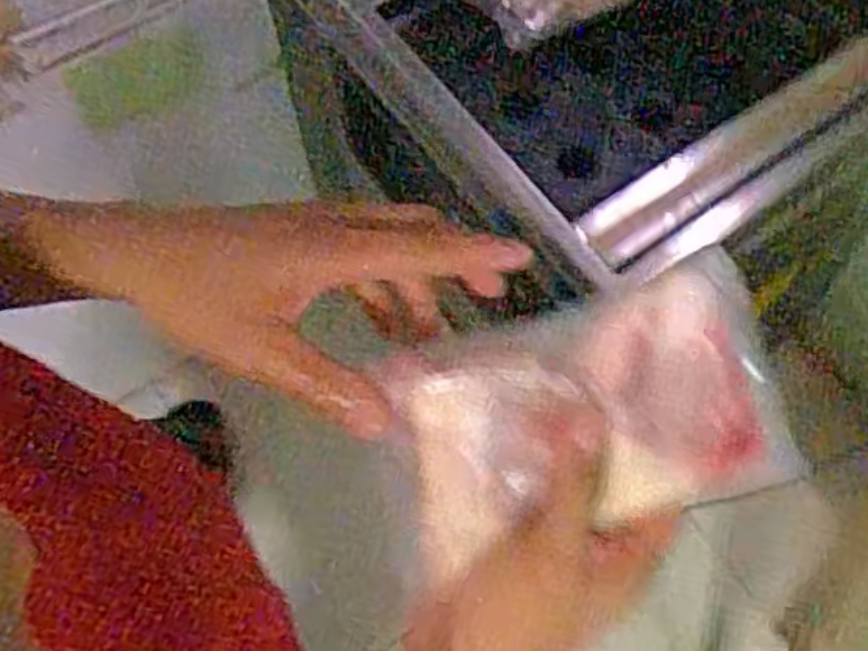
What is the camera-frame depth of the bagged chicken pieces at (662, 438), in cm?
40.0
